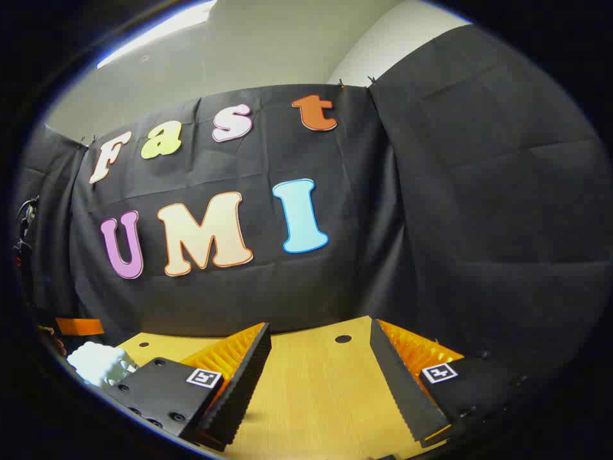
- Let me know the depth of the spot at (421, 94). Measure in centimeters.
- I'd say 59 centimeters.
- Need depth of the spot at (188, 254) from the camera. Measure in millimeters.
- Roughly 693 millimeters from the viewpoint.
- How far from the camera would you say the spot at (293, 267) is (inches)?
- It's roughly 29 inches from the lens.
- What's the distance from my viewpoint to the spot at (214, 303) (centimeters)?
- Its depth is about 69 centimeters.
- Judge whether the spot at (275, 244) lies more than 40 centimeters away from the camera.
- yes
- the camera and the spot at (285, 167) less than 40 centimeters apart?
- no
